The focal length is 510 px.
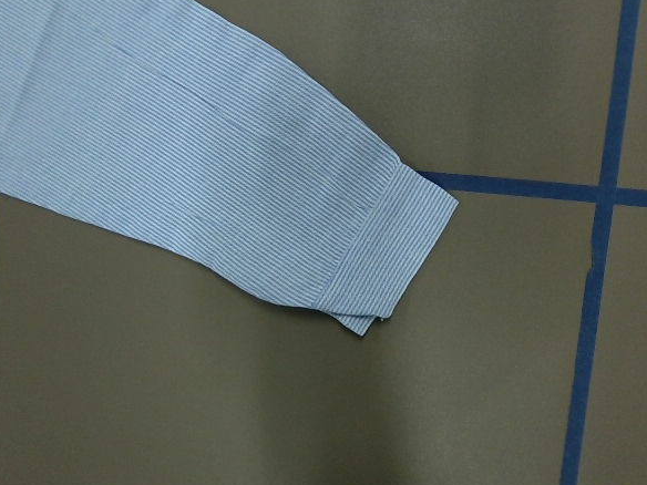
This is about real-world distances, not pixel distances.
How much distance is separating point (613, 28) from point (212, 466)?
0.373 metres

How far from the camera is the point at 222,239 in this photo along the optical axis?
0.335 metres

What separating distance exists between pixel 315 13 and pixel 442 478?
0.306m

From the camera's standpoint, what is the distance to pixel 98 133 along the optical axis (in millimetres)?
347

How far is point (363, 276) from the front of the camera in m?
0.322

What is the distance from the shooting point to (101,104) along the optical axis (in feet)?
1.135

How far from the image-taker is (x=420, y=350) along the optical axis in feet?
1.063

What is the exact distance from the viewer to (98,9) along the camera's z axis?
34.3 centimetres

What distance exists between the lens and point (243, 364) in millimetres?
342

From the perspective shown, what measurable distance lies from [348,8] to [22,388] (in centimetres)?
34.1

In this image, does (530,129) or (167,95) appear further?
(167,95)

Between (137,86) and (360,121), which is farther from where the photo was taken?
(137,86)

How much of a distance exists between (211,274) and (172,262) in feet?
0.091

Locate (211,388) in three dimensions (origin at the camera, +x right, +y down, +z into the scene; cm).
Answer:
(-7.5, 9.8, 34.5)

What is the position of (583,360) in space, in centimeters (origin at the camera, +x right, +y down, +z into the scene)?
(15.8, 7.2, 30.9)

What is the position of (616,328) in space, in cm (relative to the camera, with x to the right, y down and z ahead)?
(17.6, 5.2, 30.5)

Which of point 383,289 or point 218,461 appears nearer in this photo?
point 383,289

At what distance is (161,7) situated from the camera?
33.6 centimetres

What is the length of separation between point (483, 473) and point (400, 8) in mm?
295

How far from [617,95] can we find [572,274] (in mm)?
108

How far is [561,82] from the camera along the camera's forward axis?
0.302 m
